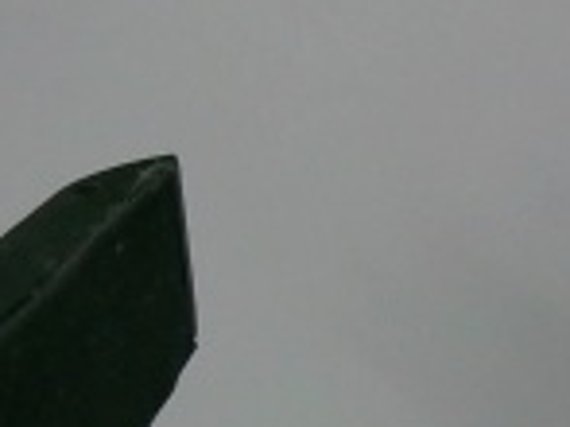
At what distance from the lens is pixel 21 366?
70 mm

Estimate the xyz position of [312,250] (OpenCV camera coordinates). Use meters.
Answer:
(0.009, 0.010, 0.247)

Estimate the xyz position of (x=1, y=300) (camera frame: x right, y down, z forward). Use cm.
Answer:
(-2.1, 0.6, 7.2)

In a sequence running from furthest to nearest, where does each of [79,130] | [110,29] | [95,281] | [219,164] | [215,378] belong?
[110,29], [79,130], [219,164], [215,378], [95,281]

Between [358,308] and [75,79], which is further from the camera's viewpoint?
[75,79]

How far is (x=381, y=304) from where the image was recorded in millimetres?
231

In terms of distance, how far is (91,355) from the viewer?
0.08 metres

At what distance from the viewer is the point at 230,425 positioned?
0.22m

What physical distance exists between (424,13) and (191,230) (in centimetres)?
11.4

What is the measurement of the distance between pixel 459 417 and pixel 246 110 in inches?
5.02

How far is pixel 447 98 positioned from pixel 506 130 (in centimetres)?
2.4

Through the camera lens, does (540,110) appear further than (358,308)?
Yes

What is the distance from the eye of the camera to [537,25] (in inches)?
11.11

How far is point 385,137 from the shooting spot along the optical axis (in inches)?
10.49

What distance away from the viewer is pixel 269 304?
0.786 feet

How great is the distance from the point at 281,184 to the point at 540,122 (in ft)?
0.27

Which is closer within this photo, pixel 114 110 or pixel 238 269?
pixel 238 269

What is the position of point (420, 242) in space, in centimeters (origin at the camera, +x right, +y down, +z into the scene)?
(3.9, 0.8, 24.0)

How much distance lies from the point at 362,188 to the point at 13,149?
0.12 m

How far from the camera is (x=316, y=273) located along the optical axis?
0.795 feet

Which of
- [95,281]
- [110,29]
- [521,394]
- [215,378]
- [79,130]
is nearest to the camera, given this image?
[95,281]

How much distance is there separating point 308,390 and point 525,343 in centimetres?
5.6

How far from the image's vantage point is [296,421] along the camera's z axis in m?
0.22
